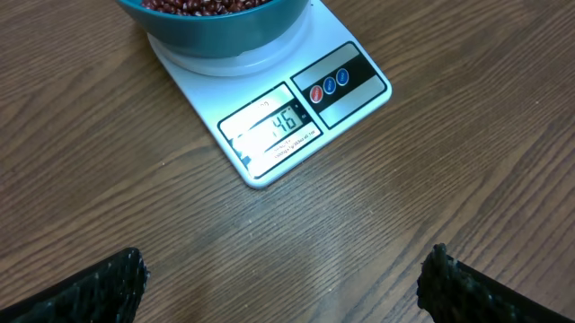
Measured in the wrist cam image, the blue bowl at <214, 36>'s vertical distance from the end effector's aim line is 6.3 cm up.
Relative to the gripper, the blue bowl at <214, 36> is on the left.
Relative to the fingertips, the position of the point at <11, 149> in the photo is higher.
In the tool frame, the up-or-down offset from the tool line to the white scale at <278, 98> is 1.3 cm up.
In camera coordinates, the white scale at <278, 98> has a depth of 24.2 cm.
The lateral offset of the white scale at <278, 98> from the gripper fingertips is 0.8 cm to the left.
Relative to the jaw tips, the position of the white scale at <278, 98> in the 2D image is higher.
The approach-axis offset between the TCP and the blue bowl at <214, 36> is 12.9 cm.
